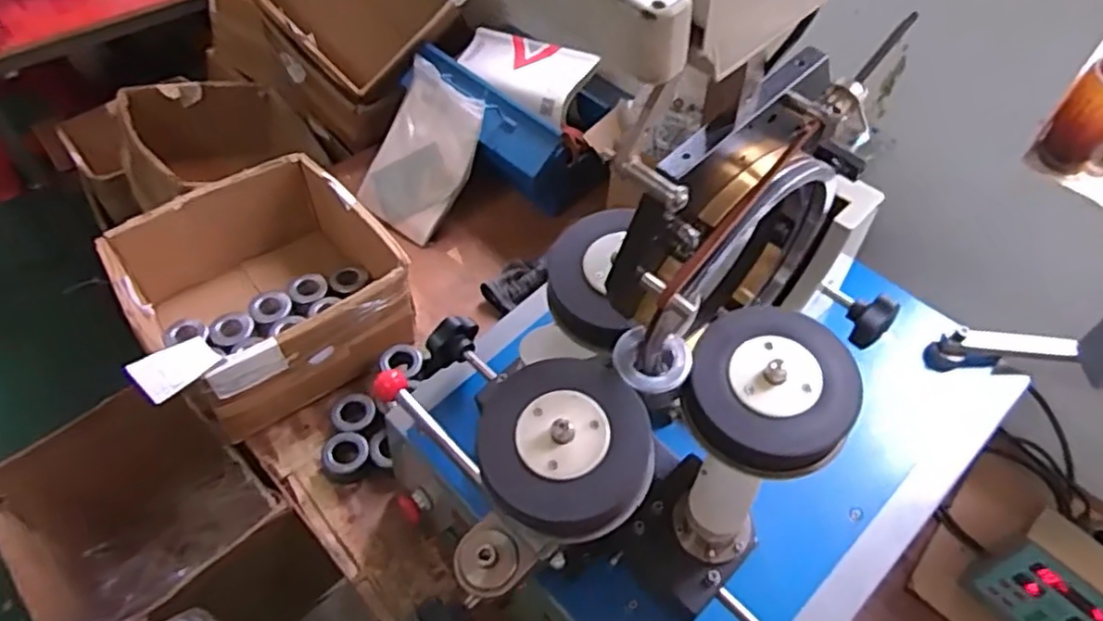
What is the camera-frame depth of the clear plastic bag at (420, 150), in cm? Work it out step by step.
Edge pixels: (453, 86), (393, 229)
True span parallel to the image plane ≈ 27.2 cm
Apparent span = √((453 − 393)² + (229 − 86)²) = 155 px
Focal length ≈ 690 px
Distance = focal length × true span ÷ apparent span = 690 × 27.2 ÷ 155 = 121.1 cm
